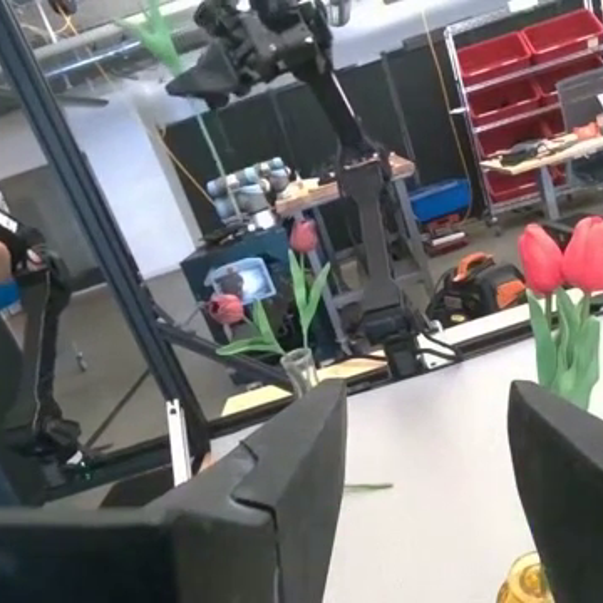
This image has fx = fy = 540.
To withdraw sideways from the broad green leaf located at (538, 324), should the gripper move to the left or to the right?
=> Left
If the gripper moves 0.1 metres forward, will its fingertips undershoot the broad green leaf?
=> Yes
